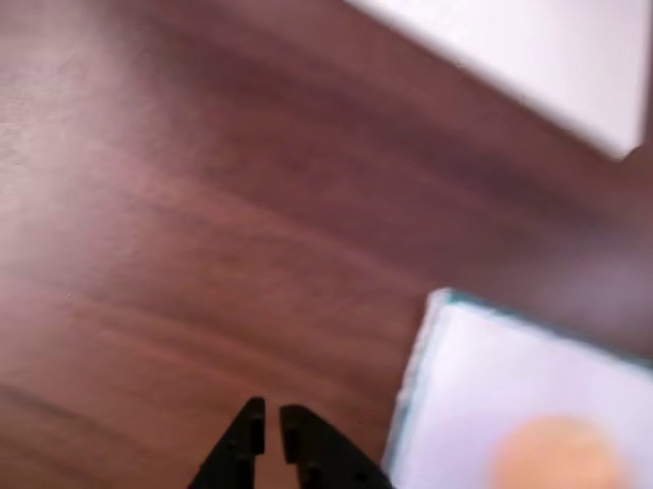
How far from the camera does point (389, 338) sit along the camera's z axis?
224mm

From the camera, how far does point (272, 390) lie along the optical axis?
212 mm

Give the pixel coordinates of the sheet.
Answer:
(480, 377)

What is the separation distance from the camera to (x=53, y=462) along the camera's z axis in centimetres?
19.1

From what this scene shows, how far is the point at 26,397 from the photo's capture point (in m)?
0.188

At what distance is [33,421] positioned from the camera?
0.188 m

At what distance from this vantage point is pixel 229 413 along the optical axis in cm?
20.7

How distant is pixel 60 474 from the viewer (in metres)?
0.191

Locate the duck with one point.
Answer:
(559,453)
